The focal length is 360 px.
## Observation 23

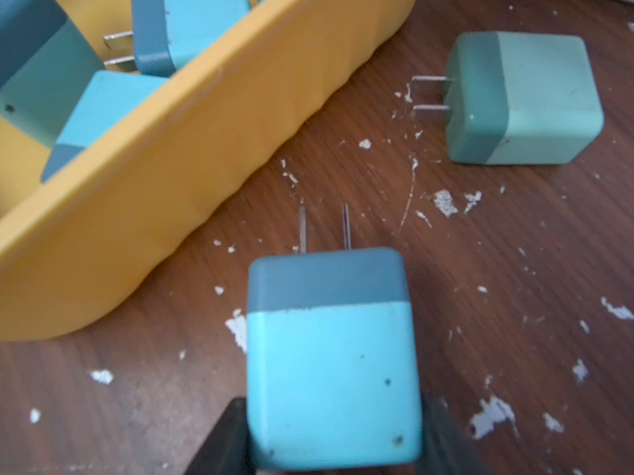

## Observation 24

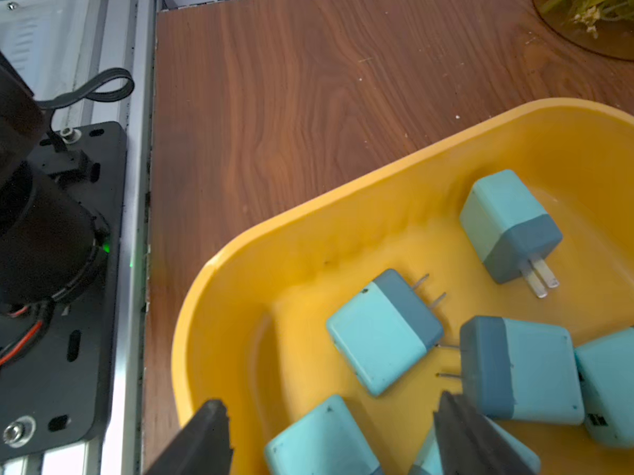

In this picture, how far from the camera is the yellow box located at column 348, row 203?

17.5 centimeters

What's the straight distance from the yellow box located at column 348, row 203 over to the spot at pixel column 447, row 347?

9.7 centimeters

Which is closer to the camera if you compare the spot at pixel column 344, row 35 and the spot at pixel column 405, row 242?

the spot at pixel column 405, row 242

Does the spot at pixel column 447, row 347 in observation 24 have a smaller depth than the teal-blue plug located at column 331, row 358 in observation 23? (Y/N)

N

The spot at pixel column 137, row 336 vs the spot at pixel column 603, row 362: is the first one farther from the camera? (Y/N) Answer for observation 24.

Y

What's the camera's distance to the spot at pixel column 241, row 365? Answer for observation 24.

18.7 centimeters

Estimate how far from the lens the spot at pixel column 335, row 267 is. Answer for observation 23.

8.9 centimeters

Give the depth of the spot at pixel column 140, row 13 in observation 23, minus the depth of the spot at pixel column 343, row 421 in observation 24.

-2.2 centimeters

